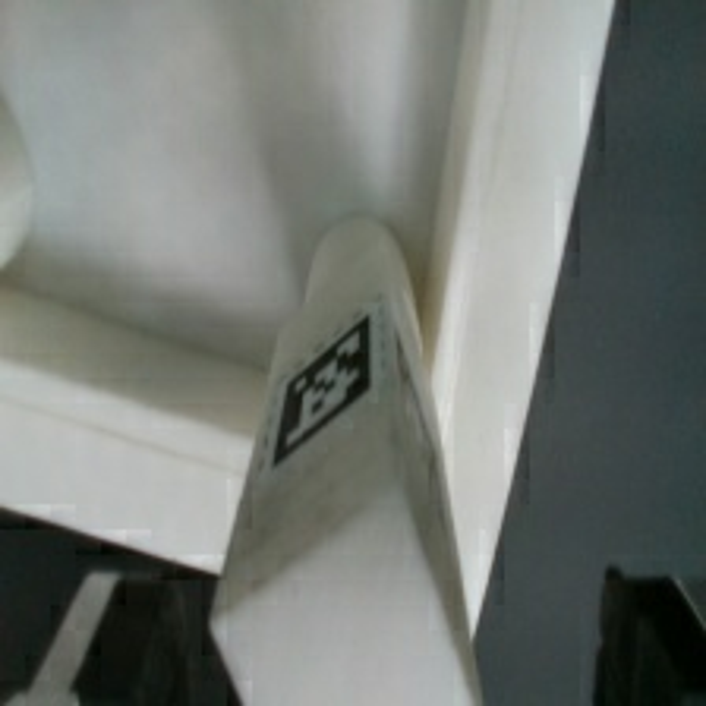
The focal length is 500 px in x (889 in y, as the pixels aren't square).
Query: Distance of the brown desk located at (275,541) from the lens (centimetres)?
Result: brown desk not visible
Query: distance camera the spot at (537,669)
(Unit: centimetres)
Result: 19.5
